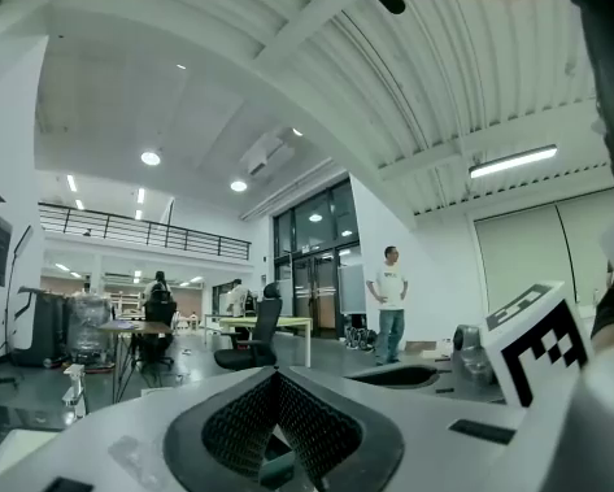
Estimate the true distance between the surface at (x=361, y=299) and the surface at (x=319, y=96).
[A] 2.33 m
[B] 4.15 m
[B] 4.15 m
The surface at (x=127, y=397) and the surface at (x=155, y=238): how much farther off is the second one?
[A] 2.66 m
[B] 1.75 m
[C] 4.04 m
[C] 4.04 m
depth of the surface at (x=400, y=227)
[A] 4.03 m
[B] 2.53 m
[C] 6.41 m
[A] 4.03 m
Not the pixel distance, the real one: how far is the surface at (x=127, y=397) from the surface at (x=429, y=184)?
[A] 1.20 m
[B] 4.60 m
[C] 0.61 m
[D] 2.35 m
[B] 4.60 m
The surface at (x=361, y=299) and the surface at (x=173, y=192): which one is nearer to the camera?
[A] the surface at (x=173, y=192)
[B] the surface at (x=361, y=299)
[B] the surface at (x=361, y=299)
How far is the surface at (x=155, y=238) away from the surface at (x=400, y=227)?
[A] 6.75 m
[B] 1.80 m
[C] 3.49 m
[A] 6.75 m
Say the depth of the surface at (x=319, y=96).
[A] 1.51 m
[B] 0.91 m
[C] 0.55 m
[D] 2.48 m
[A] 1.51 m
